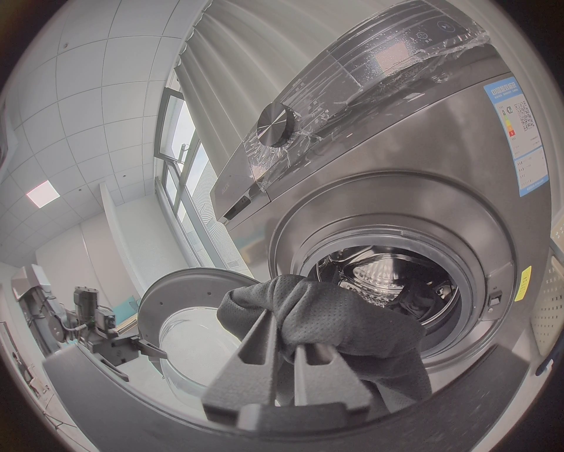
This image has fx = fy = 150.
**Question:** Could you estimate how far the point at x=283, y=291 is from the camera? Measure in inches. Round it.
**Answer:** 3

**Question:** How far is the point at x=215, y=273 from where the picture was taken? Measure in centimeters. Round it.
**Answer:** 31

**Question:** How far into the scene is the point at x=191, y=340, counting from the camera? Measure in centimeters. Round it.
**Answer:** 26

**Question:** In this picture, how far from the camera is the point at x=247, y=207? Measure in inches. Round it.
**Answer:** 12

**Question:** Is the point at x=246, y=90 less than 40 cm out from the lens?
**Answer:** Nope.

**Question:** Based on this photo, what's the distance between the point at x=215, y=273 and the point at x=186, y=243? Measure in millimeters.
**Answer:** 3607

